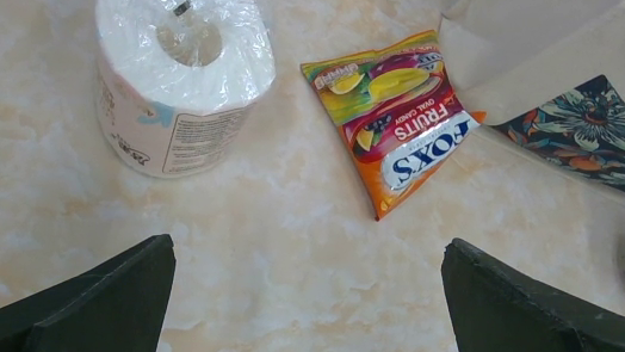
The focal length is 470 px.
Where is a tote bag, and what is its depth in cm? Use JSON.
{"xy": [582, 60], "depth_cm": 36.8}
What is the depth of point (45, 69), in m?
0.346
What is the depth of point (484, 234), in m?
0.457
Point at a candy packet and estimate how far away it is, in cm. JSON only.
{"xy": [396, 119], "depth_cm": 38.8}
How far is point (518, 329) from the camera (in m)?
0.095
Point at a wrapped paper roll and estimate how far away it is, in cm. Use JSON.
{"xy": [181, 65], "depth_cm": 26.4}
